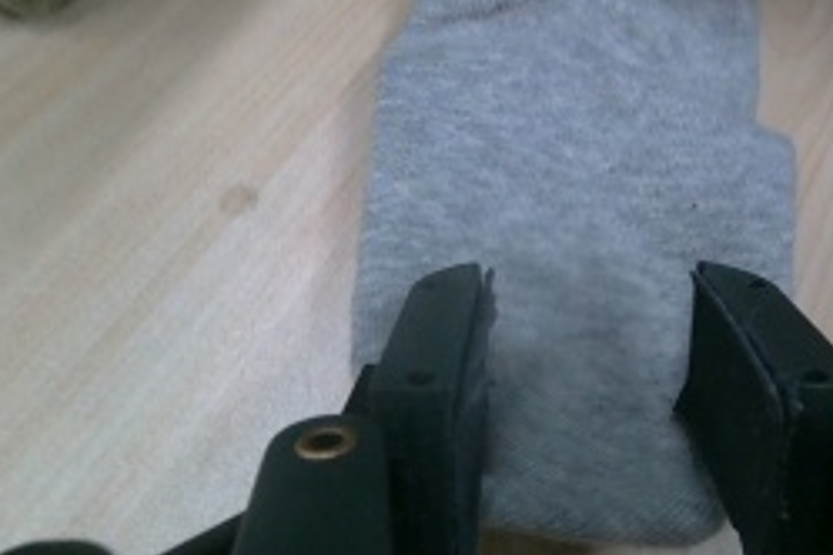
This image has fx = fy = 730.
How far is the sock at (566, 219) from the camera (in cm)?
11.3
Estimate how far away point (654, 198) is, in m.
0.117
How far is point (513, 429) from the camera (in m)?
0.093
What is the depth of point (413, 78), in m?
0.121
